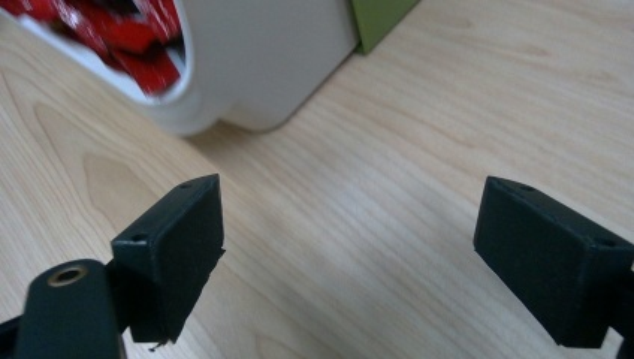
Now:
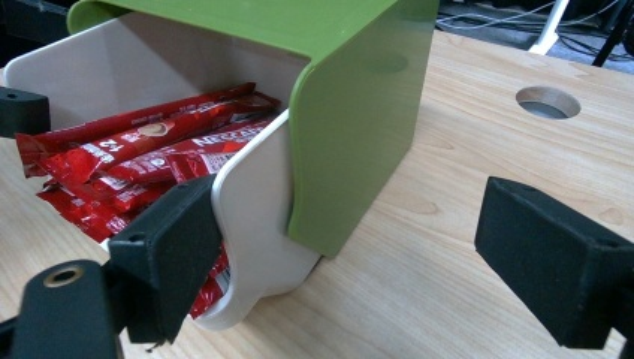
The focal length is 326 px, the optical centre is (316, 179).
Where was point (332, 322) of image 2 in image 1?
[367, 99]
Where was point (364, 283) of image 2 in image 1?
[397, 74]
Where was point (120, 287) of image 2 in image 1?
on the gripper
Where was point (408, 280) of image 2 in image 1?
[440, 72]
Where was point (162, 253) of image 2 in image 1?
on the gripper
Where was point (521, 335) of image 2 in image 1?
[545, 111]
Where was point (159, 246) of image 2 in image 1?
on the gripper
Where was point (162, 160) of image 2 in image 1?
out of view
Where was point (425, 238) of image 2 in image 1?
[457, 44]
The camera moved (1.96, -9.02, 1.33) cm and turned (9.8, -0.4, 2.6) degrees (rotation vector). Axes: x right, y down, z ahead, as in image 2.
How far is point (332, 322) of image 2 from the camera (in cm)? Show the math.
Same point in image 1: (367, 99)
Lens distortion: small
Without the rotation = (367, 99) rotated by (-9.8, 0.4, -2.6) degrees = (366, 154)
Parallax in y = 154 - 322 = -168 px
Pixels from centre = 154 - 179 = -25 px
Depth = (focal length × move down - pixels from centre × move ahead) / parallax = (326 × (-9.02) - (-25) × 1.33) / (-168) = (-2940.52 - (-33.25)) / (-168) = -2907.27 / (-168) = 17.3 cm
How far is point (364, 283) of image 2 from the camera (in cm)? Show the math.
Same point in image 1: (397, 74)
Lens distortion: small
Without the rotation = (397, 74) rotated by (-9.8, 0.4, -2.6) degrees = (393, 129)
Parallax in y = 129 - 283 = -154 px
Pixels from centre = 129 - 179 = -50 px
Depth = (focal length × move down - pixels from centre × move ahead) / parallax = (326 × (-9.02) - (-50) × 1.33) / (-154) = (-2940.52 - (-66.5)) / (-154) = -2874.02 / (-154) = 18.7 cm
